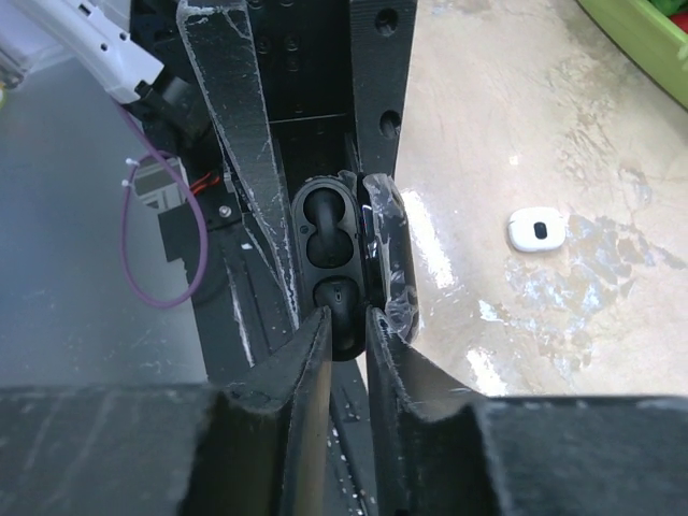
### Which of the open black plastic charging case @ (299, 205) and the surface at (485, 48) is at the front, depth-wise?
The open black plastic charging case @ (299, 205) is closer to the camera.

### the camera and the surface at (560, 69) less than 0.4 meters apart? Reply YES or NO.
NO

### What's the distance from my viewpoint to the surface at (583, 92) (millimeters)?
The surface at (583, 92) sits about 487 millimeters away.

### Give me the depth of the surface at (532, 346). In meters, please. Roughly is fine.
About 0.41 meters from the camera.

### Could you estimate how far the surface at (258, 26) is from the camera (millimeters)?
Maybe 141 millimeters.

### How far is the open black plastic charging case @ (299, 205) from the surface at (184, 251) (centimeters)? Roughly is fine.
I'd say 37 centimeters.

